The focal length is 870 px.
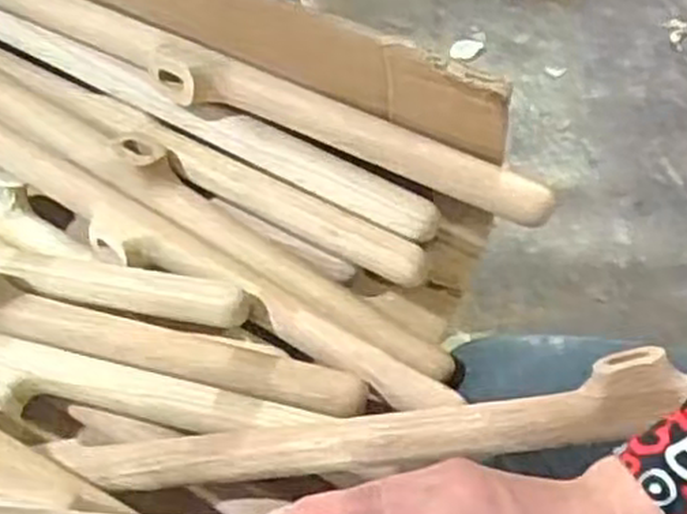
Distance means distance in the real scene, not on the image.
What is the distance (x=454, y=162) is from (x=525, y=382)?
0.152 m

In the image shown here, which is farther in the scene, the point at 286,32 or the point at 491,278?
the point at 491,278

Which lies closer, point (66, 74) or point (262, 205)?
point (262, 205)

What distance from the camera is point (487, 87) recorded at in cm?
53.1

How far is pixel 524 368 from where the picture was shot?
1.886ft

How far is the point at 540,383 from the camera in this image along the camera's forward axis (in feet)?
1.855

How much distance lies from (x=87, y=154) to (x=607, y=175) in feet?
1.770

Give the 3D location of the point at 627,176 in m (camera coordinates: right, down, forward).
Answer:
(0.301, -0.085, 0.915)

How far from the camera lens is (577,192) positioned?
912 mm

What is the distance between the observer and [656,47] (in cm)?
100.9

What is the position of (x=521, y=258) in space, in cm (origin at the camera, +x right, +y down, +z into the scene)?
(17.7, 0.1, 86.2)

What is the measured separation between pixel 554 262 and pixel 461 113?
1.129ft

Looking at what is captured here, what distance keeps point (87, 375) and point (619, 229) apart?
1.809ft

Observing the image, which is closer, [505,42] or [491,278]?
[491,278]

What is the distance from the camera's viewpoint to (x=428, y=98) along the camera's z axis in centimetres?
56.5

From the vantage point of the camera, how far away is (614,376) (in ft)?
1.530

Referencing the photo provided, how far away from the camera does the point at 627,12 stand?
1.036 m

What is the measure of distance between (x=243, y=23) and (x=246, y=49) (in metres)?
0.025

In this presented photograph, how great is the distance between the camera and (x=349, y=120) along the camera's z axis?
0.598 m

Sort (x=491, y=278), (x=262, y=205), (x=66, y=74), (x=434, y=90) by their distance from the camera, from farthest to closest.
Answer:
(x=491, y=278) → (x=66, y=74) → (x=262, y=205) → (x=434, y=90)

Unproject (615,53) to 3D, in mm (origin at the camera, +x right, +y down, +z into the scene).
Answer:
(317, -237, 1009)

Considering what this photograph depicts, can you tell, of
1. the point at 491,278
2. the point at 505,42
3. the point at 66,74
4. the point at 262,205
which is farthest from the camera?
the point at 505,42

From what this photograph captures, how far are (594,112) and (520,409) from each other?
57.2cm
